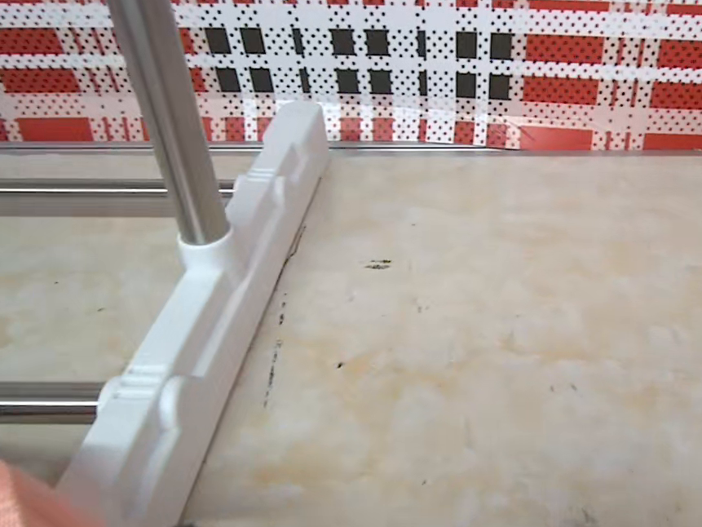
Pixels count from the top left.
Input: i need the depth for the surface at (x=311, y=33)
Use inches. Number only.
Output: 19.7
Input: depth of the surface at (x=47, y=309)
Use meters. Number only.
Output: 0.367
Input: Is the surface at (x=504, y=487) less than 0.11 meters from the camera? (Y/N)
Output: N.
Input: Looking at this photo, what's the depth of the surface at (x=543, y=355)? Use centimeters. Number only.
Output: 28.3
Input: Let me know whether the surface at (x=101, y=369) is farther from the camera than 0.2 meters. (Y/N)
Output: Y.
